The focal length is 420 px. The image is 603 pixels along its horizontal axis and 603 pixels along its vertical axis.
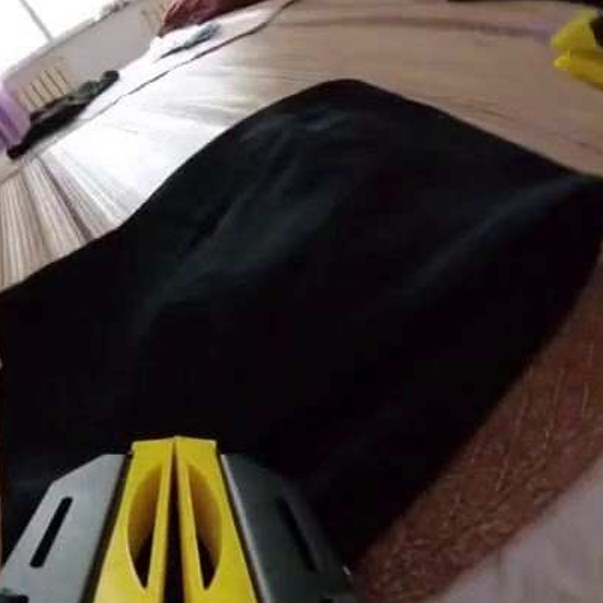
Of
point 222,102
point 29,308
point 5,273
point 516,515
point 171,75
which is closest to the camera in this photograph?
point 516,515

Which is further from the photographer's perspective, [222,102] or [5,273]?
[222,102]

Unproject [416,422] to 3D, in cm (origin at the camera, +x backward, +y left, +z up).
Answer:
(-20.3, -5.8, -5.4)

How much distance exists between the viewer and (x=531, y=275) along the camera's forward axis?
0.819 feet

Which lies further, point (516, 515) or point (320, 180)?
point (320, 180)

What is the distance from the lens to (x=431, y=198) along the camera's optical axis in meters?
0.286

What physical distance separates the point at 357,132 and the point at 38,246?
20.53 inches

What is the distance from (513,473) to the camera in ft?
0.626

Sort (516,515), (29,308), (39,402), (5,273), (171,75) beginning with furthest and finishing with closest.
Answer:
(171,75) > (5,273) > (29,308) > (39,402) > (516,515)

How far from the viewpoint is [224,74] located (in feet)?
3.202

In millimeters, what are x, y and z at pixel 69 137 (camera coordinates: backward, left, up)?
(-1143, 637, 538)

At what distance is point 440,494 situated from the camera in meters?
0.190

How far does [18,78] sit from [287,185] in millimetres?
5601

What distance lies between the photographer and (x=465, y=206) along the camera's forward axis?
0.909 feet

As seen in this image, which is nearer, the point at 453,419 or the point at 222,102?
the point at 453,419

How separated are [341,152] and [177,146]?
1.457ft

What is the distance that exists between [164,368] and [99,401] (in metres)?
0.050

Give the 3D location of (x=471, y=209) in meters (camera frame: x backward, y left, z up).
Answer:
(-0.274, -0.109, 0.063)

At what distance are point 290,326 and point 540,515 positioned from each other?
0.159m

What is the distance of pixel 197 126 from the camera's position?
72.9 cm

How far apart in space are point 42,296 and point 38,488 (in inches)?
7.53

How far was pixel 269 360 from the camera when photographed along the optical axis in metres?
0.220

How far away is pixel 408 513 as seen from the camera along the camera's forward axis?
18.6 centimetres
